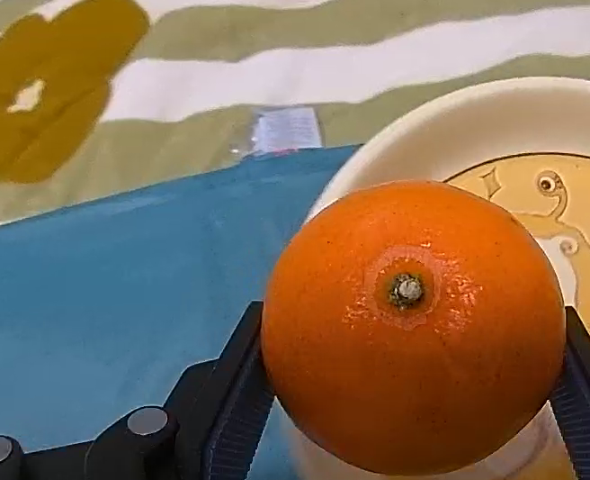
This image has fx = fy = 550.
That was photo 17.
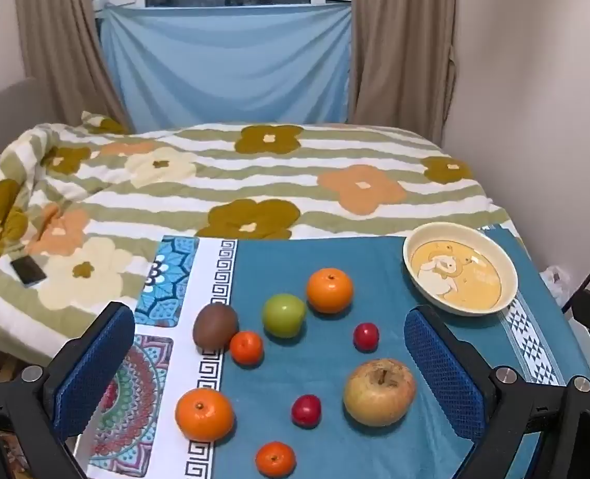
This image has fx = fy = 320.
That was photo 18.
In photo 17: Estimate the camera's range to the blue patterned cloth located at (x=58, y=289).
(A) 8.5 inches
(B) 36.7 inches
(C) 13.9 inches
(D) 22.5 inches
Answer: (A)
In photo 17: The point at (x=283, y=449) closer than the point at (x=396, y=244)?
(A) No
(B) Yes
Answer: (A)
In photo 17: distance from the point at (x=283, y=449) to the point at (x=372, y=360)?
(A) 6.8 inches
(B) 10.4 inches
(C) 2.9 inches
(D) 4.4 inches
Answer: (D)
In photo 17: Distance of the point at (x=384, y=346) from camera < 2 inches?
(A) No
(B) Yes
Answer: (A)
